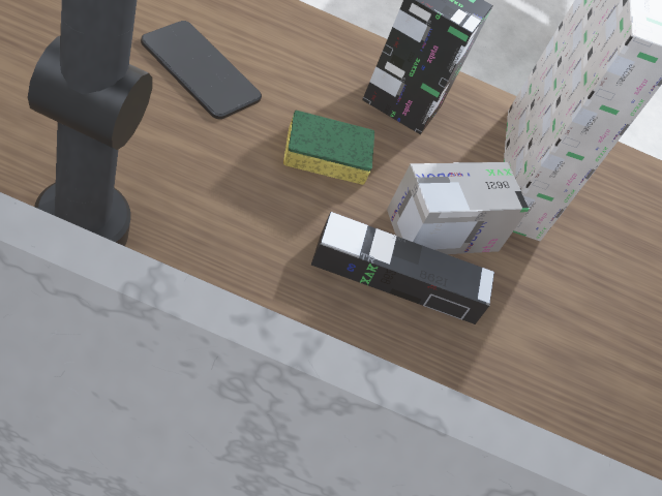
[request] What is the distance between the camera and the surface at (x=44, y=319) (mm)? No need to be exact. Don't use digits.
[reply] three hundred sixty millimetres
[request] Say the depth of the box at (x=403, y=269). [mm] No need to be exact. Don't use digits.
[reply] eight hundred sixty-three millimetres
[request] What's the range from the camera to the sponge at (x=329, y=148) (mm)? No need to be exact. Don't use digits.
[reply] nine hundred forty-six millimetres
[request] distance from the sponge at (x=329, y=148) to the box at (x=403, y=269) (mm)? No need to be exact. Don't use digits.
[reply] one hundred seventy-one millimetres
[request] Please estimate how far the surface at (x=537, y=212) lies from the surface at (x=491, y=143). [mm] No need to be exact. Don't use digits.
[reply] one hundred forty-eight millimetres
